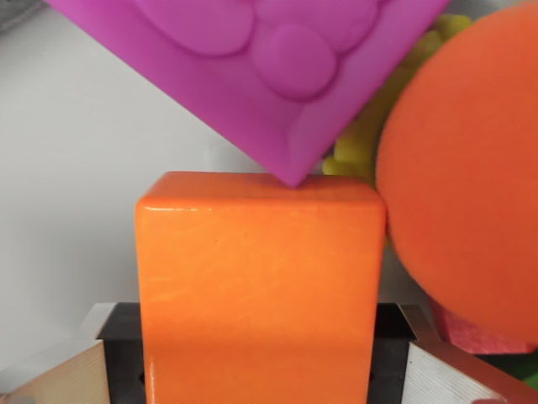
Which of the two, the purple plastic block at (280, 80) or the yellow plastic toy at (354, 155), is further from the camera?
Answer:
The yellow plastic toy.
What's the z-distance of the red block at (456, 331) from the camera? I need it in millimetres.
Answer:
About 109 mm.
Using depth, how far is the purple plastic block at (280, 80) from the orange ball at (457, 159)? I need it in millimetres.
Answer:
About 31 mm.
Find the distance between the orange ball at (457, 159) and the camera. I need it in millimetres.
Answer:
About 64 mm.
